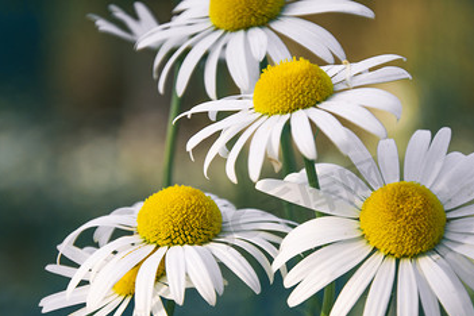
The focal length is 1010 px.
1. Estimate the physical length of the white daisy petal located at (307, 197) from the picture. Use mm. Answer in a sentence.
The object referred to as the white daisy petal located at (307, 197) is roughly 21mm long.
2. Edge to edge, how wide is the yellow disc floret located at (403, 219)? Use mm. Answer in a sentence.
The yellow disc floret located at (403, 219) has a width of 17mm.
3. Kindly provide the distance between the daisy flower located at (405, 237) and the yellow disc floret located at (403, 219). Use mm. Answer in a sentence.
The distance separating the daisy flower located at (405, 237) and the yellow disc floret located at (403, 219) is roughly 4mm.
